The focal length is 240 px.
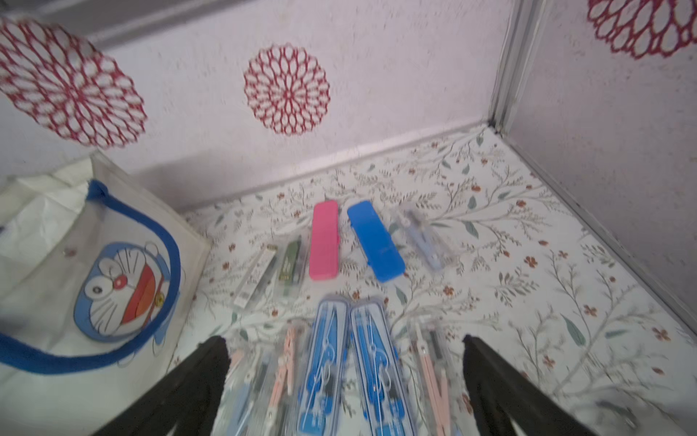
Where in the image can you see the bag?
(44,263)

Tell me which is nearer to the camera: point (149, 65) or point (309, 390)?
point (309, 390)

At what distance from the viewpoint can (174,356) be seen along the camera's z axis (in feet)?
1.311

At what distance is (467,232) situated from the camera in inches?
16.26

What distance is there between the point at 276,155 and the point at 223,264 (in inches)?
10.44

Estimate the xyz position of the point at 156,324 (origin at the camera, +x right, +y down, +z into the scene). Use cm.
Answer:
(-28.7, 15.6, 36.9)

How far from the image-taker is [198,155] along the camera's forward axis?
1.859ft

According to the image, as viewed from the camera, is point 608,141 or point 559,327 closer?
point 559,327

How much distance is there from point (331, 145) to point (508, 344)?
495mm

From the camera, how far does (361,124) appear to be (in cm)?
58.0

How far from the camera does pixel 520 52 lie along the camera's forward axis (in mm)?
476

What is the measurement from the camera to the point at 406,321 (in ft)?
1.147

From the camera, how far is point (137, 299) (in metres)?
0.340

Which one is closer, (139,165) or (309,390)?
(309,390)

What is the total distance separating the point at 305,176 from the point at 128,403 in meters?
0.467

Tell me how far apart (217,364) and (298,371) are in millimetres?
296

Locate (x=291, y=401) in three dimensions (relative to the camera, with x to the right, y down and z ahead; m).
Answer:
(-0.071, 0.229, 0.320)

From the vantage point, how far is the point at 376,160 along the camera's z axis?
1.888 feet
